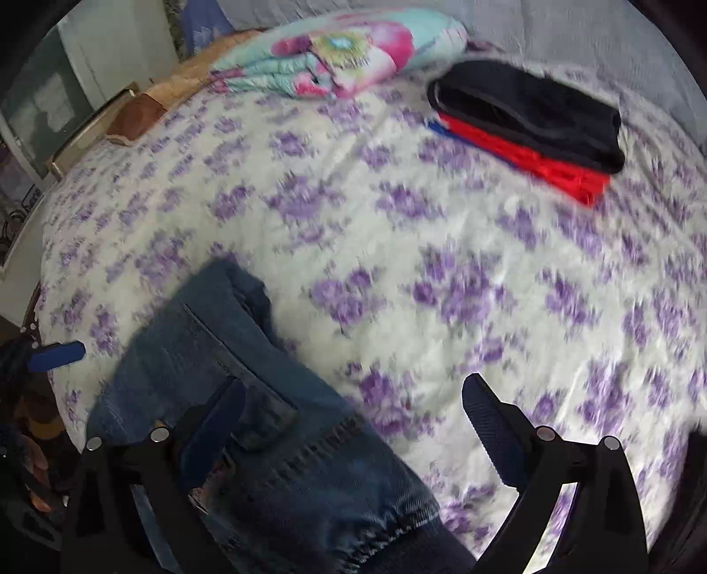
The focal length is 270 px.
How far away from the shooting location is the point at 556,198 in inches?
8.55

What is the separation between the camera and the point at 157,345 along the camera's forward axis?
0.13 meters

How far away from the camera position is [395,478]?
9.2 centimetres

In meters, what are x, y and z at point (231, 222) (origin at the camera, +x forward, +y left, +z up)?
(0.232, 0.118, 0.074)

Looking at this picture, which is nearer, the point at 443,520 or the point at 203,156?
the point at 443,520

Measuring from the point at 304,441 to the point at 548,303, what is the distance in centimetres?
19.1

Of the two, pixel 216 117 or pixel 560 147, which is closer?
pixel 560 147

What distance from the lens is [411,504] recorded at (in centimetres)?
8.3

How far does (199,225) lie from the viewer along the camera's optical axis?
23.0 cm

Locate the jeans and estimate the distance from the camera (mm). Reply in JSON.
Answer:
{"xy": [252, 396], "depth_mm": 113}

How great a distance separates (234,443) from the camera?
0.321 ft

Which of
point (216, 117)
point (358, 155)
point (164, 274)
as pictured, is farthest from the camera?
point (216, 117)

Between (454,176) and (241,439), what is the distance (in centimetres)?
27.4

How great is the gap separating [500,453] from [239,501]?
0.332 ft

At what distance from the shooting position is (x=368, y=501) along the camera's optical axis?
3.27 inches

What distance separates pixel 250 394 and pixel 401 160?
0.25m

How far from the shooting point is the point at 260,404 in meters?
0.11

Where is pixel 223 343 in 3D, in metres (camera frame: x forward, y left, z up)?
(0.128, 0.068, -0.022)
